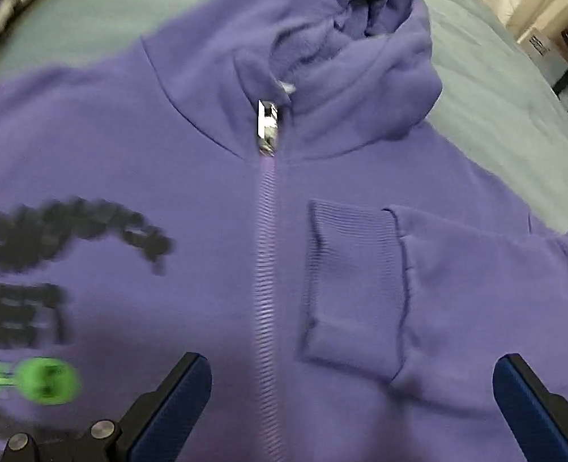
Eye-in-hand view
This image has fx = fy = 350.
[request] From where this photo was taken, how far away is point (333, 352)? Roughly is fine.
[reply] approximately 6 inches
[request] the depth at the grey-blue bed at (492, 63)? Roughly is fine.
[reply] approximately 18 inches
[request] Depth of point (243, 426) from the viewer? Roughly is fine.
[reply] approximately 5 inches
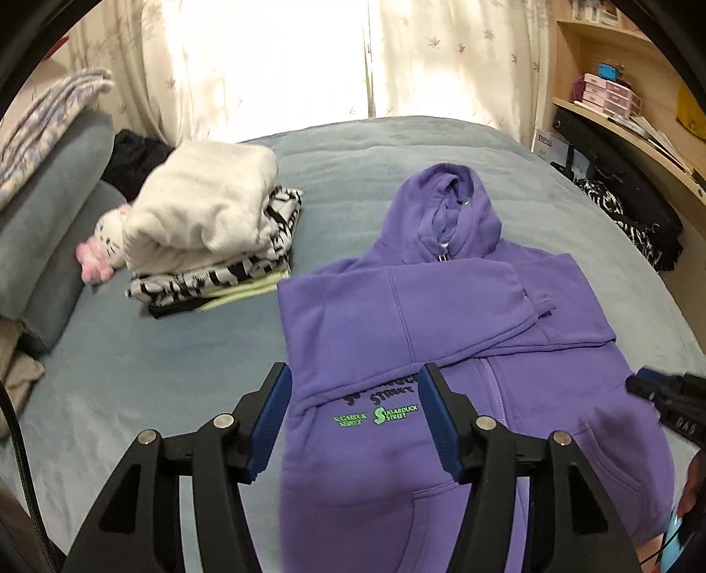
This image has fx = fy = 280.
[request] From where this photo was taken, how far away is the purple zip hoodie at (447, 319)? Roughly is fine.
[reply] approximately 13 inches
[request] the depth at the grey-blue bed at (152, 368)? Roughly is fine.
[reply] approximately 12 inches
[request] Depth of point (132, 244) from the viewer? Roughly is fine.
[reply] approximately 11 inches
